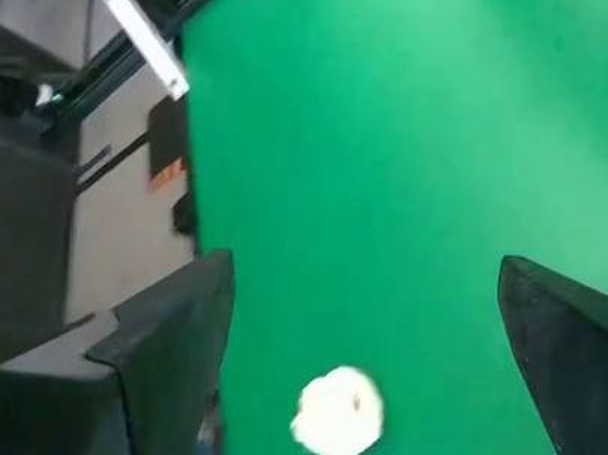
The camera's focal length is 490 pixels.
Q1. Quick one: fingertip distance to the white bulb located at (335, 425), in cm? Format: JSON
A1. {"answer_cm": 18.6}

